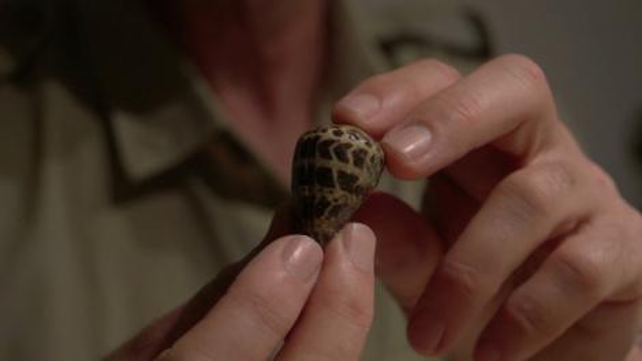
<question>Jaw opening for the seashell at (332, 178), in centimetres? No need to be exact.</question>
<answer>2</answer>
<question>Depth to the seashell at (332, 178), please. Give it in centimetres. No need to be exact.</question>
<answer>28</answer>
